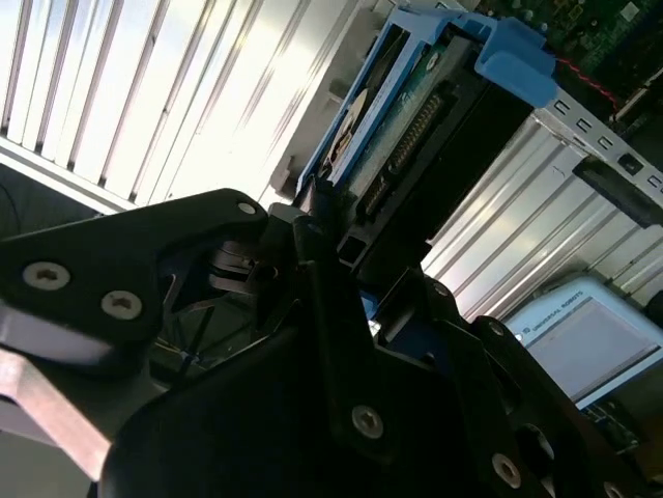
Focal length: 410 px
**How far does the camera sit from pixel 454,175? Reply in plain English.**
From the lens, pixel 454,175 is about 4.4 in away.

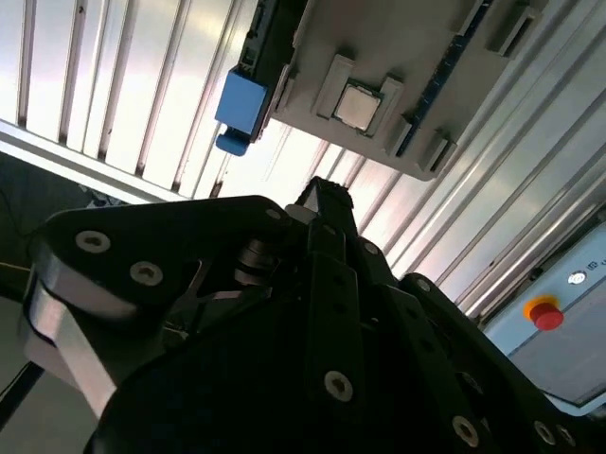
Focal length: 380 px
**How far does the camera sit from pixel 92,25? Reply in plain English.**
From the lens, pixel 92,25 is about 12.7 in away.

